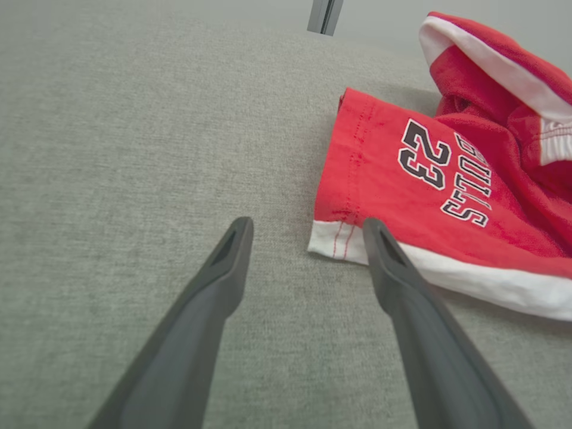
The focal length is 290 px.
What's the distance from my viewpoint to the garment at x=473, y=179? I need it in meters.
0.160
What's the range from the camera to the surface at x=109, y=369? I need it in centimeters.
10.0
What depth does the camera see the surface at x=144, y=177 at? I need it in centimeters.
14.4
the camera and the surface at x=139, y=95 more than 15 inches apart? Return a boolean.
false
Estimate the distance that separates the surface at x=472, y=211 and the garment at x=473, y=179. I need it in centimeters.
2.5
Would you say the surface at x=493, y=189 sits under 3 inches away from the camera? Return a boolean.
false
